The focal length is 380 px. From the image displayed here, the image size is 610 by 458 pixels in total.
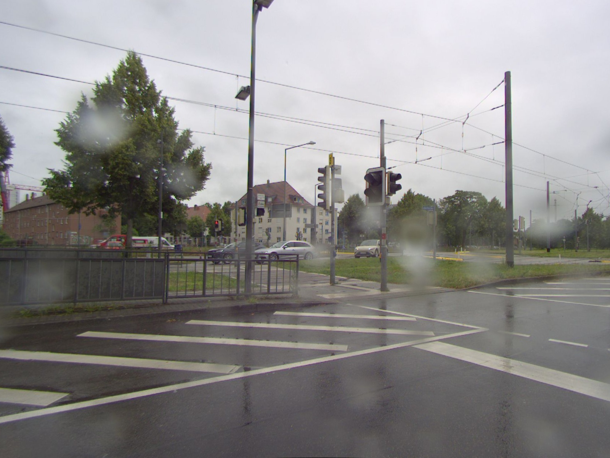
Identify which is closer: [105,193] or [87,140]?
[87,140]

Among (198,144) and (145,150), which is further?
(198,144)

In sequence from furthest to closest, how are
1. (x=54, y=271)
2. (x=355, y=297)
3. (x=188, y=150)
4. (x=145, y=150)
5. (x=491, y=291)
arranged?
(x=188, y=150), (x=145, y=150), (x=491, y=291), (x=355, y=297), (x=54, y=271)

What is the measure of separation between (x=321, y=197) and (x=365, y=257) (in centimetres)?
1290

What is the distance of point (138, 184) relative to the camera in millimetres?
27511

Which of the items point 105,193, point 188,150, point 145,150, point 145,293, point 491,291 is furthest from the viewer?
point 188,150

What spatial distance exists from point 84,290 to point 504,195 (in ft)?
53.3

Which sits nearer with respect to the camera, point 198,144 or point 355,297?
point 355,297

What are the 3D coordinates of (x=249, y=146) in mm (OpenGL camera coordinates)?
(-1180, 1707, -8166)

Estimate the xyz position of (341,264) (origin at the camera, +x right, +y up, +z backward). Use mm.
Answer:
(1894, -1769, -19313)

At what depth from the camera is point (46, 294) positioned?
635 centimetres

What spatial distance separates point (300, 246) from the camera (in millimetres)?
25190

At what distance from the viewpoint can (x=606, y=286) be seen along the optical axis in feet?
33.4

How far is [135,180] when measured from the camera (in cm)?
2934

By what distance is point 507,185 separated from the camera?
16.4 meters

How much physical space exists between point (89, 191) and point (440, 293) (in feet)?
86.7

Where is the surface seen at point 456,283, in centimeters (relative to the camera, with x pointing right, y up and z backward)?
(432, -150, -1049)

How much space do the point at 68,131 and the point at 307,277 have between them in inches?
910

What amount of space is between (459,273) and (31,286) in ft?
35.8

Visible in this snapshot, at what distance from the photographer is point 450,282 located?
10.6 m

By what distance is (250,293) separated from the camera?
794cm

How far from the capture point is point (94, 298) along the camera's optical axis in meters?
6.62

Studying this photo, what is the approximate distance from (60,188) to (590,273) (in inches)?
1191
